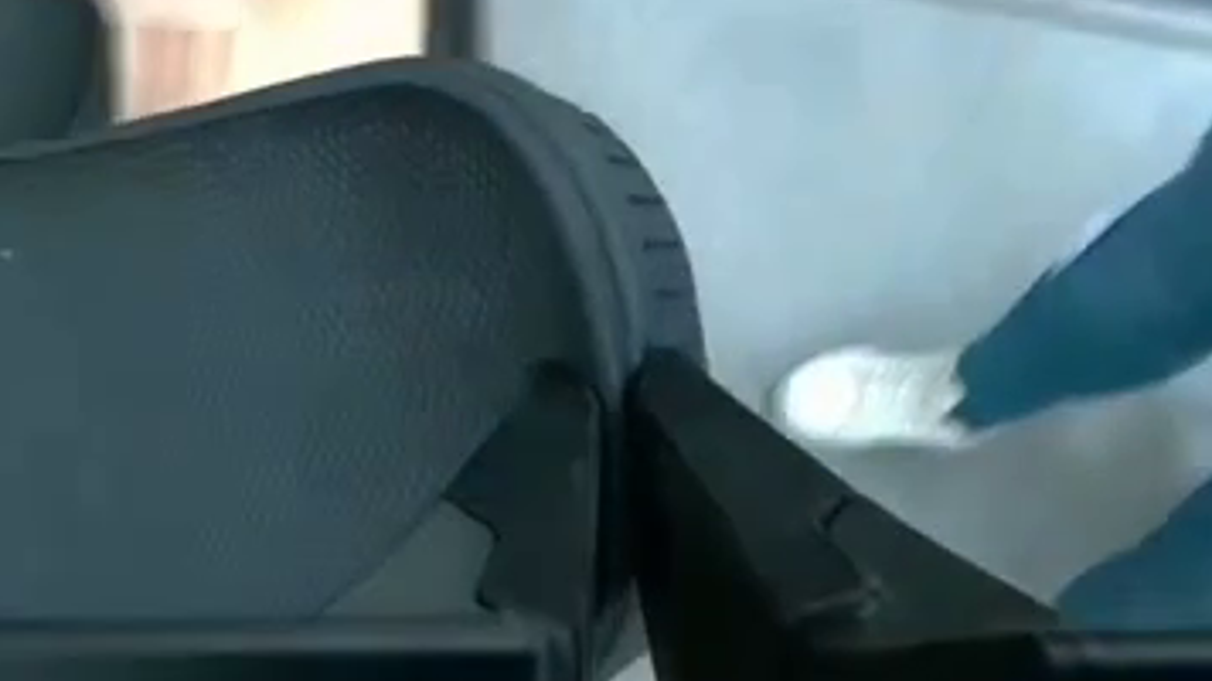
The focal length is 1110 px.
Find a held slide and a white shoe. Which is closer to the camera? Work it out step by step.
Held slide: pixel (107, 413), depth ≈ 16.2 cm
White shoe: pixel (883, 389), depth ≈ 123.0 cm
Compare the depths: 16.2 < 123.0
Closer: held slide
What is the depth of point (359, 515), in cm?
13.8
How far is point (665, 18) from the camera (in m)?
1.41
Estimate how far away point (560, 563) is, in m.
0.07
